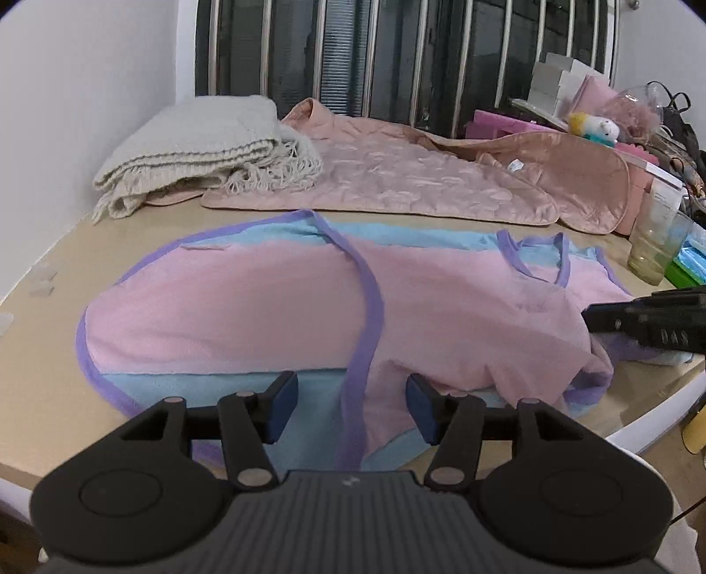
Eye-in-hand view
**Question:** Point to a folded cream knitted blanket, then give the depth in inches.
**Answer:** column 199, row 146, 14.6 in

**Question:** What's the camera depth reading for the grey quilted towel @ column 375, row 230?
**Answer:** Can't see any grey quilted towel

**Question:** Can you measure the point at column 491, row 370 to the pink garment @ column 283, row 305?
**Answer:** 5.5 in

